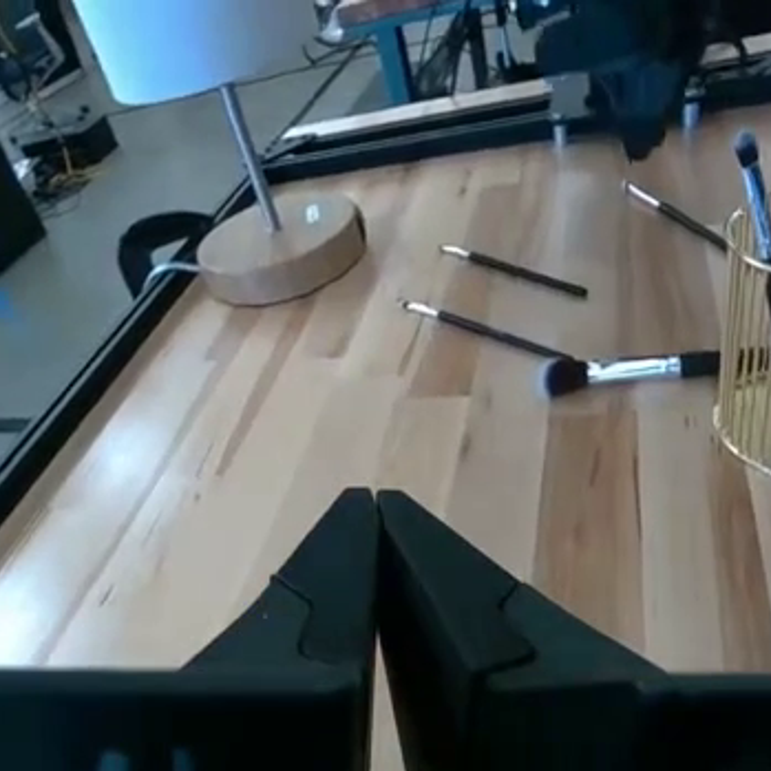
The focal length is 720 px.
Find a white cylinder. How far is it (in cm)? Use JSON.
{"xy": [177, 47], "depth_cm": 45.3}
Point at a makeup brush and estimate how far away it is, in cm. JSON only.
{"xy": [747, 151], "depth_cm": 28.3}
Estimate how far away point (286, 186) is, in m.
0.770
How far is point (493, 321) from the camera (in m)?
0.464
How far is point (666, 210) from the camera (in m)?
0.502
